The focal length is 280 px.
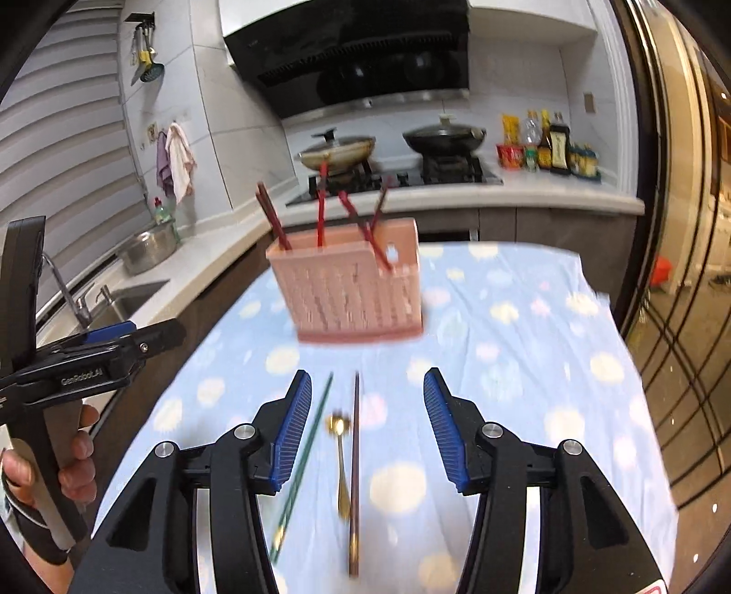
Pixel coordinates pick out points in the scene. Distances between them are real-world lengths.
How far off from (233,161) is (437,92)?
89.2 centimetres

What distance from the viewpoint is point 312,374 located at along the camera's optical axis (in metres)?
0.357

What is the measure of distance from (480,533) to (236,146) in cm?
117.9

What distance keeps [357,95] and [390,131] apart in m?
0.241

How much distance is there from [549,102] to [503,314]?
1279mm

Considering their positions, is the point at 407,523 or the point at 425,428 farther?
the point at 425,428

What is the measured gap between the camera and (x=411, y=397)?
0.305m

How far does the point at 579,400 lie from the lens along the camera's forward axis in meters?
0.243

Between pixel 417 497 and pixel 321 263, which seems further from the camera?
pixel 321 263

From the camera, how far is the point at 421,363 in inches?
13.51

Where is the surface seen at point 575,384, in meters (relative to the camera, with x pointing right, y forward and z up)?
(0.246, 0.260, -0.092)

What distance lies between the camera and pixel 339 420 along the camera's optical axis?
0.285 meters

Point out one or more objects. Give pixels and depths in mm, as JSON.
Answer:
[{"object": "gold spoon", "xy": [341, 461], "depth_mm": 253}, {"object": "pink holder", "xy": [352, 292], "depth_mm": 344}]

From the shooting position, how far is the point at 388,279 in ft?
1.083

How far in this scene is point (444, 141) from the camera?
815mm

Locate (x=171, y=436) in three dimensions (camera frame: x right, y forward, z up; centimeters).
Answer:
(-26.9, 29.1, -17.8)

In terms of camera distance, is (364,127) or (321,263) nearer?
(321,263)

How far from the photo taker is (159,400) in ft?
1.142
